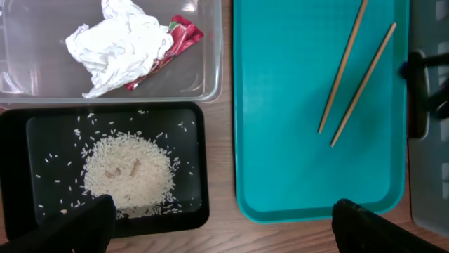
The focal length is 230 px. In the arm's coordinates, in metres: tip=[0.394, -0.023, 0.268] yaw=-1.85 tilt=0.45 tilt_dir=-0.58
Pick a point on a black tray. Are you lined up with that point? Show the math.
Black tray: pixel (17, 140)
Where the gripper would land: (200, 143)
Error right in the image ≈ -0.258 m
Error up in the image ≈ 0.004 m
Image right, in the arm's axes = (cos(yaw), sin(yaw)) = (cos(-1.85), sin(-1.85)) = (-0.276, -0.961)
Image up, in the arm's axes = (-sin(yaw), cos(yaw)) = (0.961, -0.276)
Move = error right · image right + error up · image up = -0.258 · (-0.276, -0.961) + 0.004 · (0.961, -0.276) = (0.075, 0.247) m
Target = tip + move = (0.394, -0.023) + (0.075, 0.247) = (0.469, 0.224) m
Length of the move = √(0.075² + 0.247²) = 0.258 m
Lined up (within 0.02 m)? 0.258 ≥ 0.02, so no
